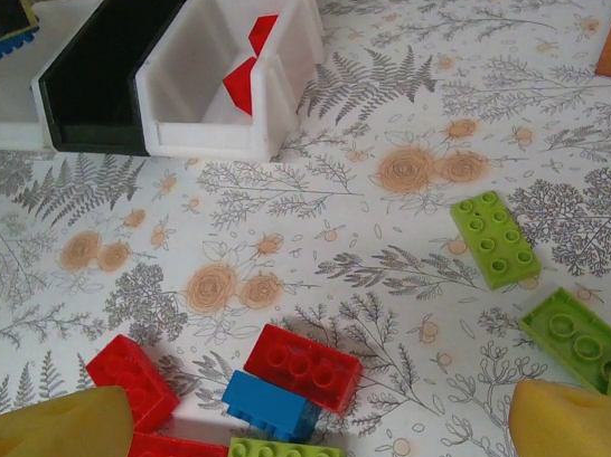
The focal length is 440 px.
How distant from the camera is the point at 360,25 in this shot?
451mm

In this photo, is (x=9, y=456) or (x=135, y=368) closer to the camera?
(x=9, y=456)

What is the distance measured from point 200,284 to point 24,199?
0.852 feet

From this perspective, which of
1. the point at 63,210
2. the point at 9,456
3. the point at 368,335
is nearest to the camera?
the point at 9,456

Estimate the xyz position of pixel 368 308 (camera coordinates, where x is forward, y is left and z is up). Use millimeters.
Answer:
(283, -41, -53)

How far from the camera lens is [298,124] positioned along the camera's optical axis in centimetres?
39.7

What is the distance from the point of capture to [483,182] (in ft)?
1.012

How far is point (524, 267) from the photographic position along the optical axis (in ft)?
0.841

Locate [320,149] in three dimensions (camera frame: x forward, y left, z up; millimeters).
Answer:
(373, -13, 67)

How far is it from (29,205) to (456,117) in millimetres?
422

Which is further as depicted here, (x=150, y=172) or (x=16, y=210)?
(x=16, y=210)

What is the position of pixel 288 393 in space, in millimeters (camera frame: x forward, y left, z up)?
(237, 9, -91)

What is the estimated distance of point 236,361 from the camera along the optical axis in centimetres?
29.0

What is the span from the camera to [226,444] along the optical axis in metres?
0.263

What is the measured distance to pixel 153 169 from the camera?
0.424 meters

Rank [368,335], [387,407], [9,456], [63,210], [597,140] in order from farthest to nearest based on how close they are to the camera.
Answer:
[63,210]
[597,140]
[368,335]
[387,407]
[9,456]

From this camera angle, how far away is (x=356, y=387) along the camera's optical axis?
0.843 feet

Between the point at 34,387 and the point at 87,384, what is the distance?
0.049 metres

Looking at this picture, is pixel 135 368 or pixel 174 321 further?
pixel 174 321

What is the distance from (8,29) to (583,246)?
0.482 metres

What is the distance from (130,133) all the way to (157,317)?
0.171 metres

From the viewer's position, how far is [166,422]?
28.1 cm

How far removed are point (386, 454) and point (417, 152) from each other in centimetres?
21.6
